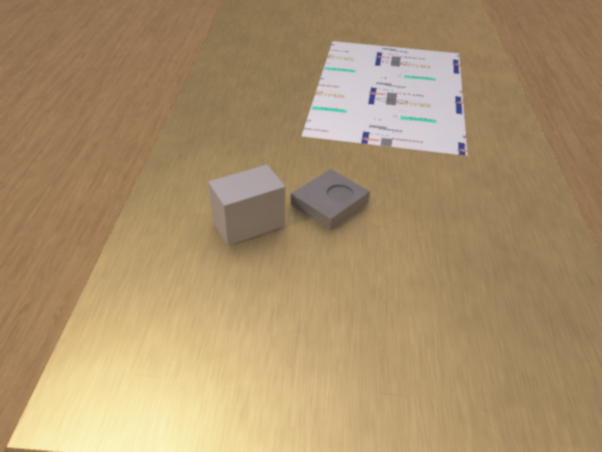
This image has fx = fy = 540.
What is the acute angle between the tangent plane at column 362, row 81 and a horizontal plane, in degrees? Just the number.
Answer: 0
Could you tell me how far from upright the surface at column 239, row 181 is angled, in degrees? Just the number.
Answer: 90
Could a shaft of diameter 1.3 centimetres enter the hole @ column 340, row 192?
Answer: yes
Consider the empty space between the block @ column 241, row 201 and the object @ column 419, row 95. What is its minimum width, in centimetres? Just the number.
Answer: 14.1
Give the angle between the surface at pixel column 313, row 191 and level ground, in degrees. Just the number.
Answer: 0
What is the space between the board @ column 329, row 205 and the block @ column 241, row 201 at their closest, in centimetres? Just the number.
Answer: 2.1
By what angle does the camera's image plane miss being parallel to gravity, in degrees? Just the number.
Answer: 42
